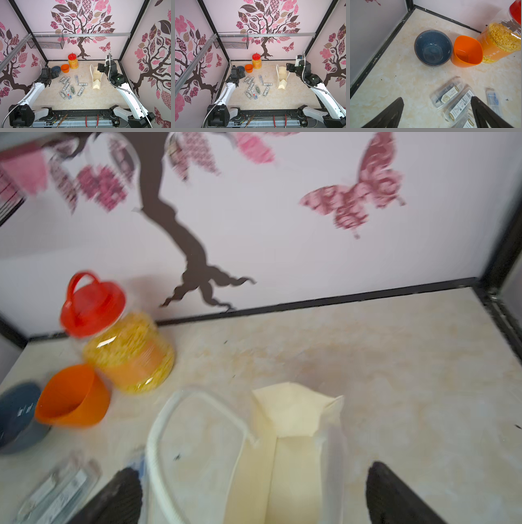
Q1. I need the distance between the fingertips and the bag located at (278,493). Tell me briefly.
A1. About 14.1 in.

